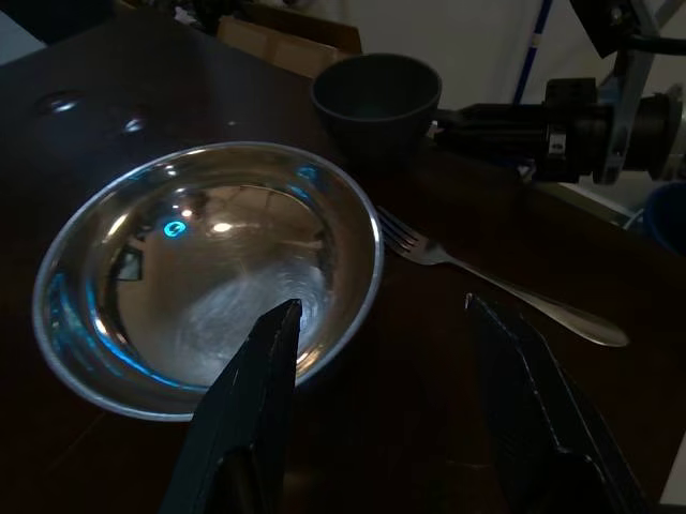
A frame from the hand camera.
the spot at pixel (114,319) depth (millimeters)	222
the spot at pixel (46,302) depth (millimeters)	209
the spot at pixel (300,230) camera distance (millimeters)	259
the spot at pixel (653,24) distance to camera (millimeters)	220
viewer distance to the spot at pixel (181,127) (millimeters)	405
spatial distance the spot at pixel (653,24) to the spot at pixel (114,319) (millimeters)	313
